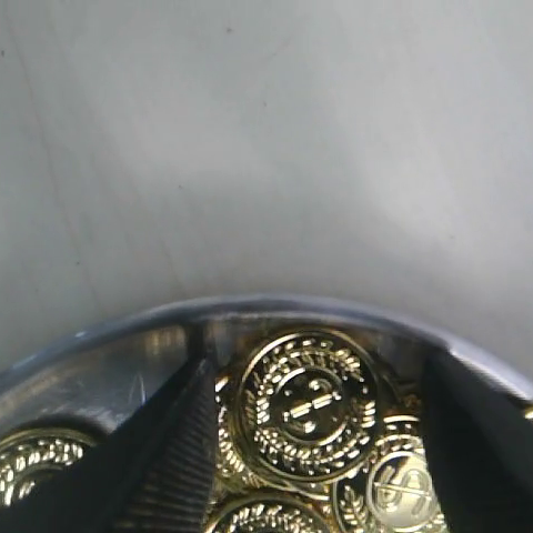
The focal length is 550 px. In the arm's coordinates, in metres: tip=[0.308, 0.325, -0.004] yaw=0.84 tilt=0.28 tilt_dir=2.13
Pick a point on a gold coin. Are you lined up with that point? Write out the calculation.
Gold coin: at (29, 455)
Spot straight below the gripper: (316, 395)
Offset right in the picture: about -0.063 m
Offset up in the picture: about -0.014 m
Picture right, in the arm's axes = (cos(yaw), sin(yaw)) = (cos(0.84), sin(0.84)) = (0.667, 0.745)
Picture up, in the arm's axes = (-sin(yaw), cos(yaw)) = (-0.745, 0.667)
Move = offset right * picture right + offset up * picture up = -0.063 * (0.667, 0.745) + (-0.014) * (-0.745, 0.667) = (-0.032, -0.056) m
Target = tip + move = (0.308, 0.325) + (-0.032, -0.056) = (0.276, 0.269) m
Length of the move = sqrt((-0.032)^2 + (-0.056)^2) = 0.064 m
Lined up (within 0.02 m)? 0.064 >= 0.02, so no
